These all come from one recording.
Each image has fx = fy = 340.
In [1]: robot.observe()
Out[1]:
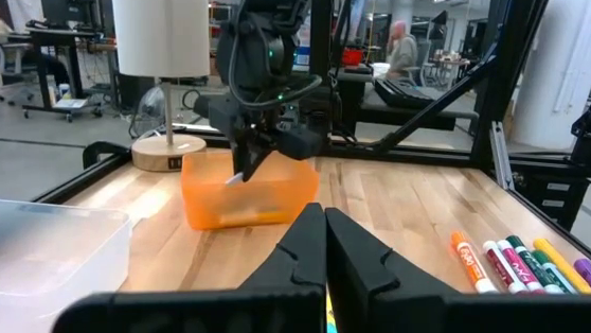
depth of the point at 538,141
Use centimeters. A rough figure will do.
305
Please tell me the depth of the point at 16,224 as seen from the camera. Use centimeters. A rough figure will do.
37
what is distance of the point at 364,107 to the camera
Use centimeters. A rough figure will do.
80
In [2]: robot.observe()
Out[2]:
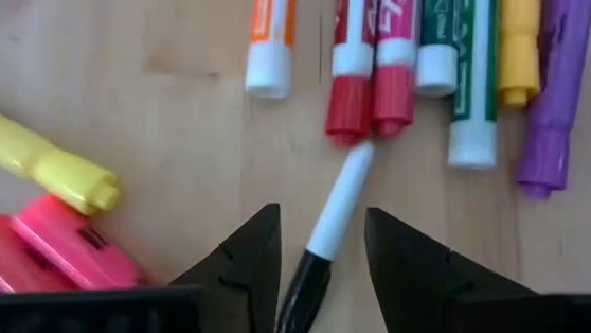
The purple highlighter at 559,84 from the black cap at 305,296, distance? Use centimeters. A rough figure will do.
14
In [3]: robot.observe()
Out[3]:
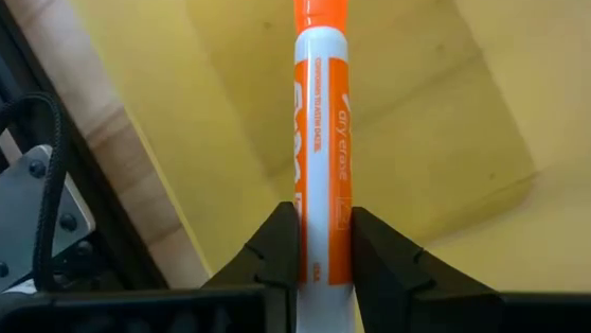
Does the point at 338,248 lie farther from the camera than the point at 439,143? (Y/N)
N.
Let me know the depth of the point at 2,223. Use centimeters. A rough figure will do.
17
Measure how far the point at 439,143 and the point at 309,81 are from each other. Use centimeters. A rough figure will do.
8
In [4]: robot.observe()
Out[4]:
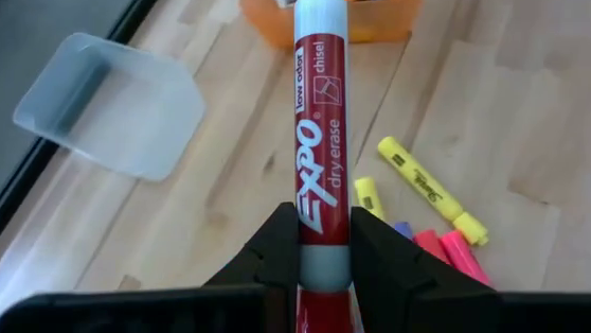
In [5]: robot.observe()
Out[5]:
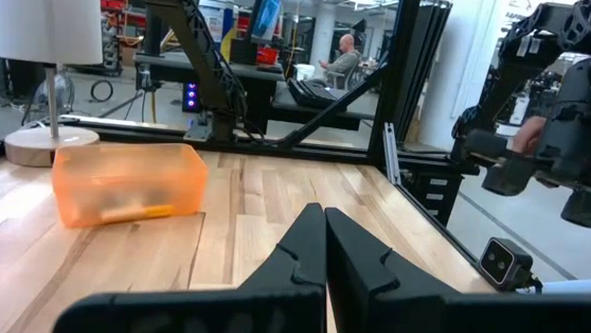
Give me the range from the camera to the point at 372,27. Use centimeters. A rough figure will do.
382
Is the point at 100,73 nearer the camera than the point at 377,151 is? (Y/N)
N.
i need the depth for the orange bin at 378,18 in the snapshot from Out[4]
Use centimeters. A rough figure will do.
35
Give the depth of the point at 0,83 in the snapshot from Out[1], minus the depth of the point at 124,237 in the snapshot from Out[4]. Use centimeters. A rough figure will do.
323
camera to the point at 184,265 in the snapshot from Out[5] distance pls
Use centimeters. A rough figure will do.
37
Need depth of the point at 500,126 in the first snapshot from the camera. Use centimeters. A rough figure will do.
65
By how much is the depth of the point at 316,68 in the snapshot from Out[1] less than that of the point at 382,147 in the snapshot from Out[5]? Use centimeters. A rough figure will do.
14
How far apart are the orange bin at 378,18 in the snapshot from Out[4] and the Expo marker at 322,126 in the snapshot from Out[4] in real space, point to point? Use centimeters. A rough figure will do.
30
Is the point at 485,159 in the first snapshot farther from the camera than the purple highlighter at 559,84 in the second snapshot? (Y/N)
Y.
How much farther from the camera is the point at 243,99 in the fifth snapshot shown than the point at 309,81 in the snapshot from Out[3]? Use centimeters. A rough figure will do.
66
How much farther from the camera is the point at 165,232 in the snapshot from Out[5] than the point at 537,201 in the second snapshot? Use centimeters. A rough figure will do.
26
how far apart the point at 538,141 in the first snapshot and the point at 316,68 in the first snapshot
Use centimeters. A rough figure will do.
322
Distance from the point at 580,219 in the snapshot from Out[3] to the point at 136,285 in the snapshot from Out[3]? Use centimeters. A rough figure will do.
21
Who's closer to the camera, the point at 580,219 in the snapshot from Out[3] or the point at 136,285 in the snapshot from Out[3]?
point at 580,219 in the snapshot from Out[3]
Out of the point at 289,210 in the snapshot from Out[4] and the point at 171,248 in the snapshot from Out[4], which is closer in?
point at 289,210 in the snapshot from Out[4]
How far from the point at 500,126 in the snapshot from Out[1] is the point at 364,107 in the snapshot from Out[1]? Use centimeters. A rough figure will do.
28
